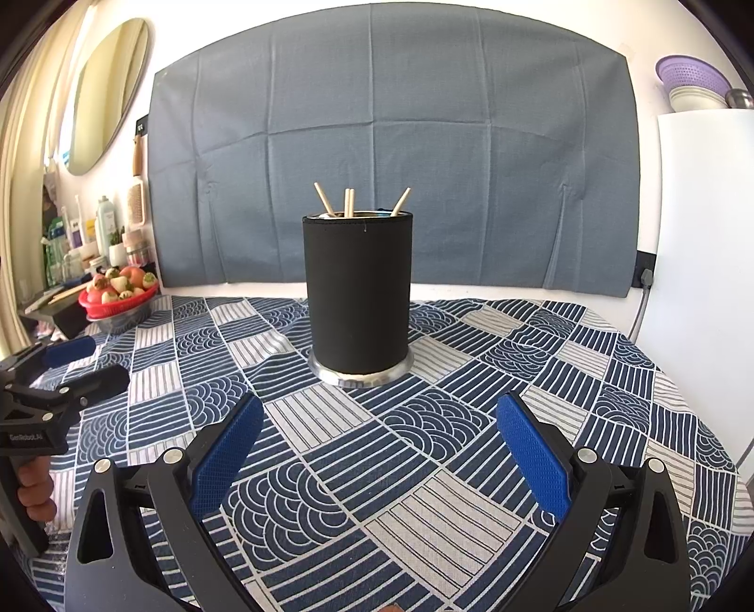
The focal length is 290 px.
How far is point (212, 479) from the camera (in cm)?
6.1
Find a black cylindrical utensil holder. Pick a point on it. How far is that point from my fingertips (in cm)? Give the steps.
Where the fingertips would meet: pixel (378, 393), depth ≈ 12.9 cm
Black cylindrical utensil holder: pixel (359, 258), depth ≈ 23.8 cm
Forward = object depth - fingertip depth = 23.8 - 12.9 = 10.9 cm
Right of the fingertips ≈ -1.5 cm
Down from the fingertips ≈ -8.2 cm
Distance = √(forward² + right² + down²) = √(10.9² + (-1.5)² + (-8.2)²) = 13.7 cm
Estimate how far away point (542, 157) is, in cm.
41.6
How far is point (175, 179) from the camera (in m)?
0.506
